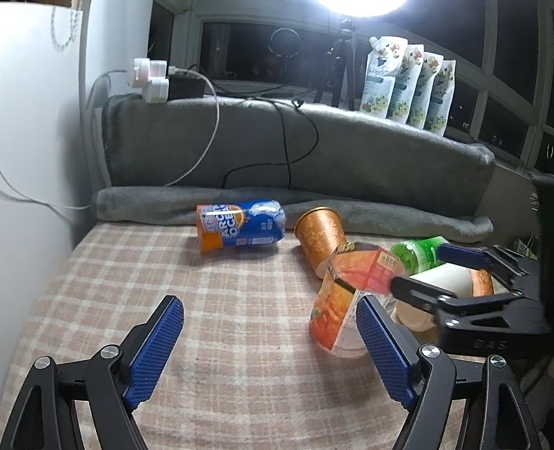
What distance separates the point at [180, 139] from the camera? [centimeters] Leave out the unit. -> 38.9
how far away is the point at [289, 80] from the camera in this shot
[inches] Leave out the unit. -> 41.0
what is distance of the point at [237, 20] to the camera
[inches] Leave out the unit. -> 33.1
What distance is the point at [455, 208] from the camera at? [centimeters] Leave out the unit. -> 49.6
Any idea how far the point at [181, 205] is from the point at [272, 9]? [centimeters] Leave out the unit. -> 97.1
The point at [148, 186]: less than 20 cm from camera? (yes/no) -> no
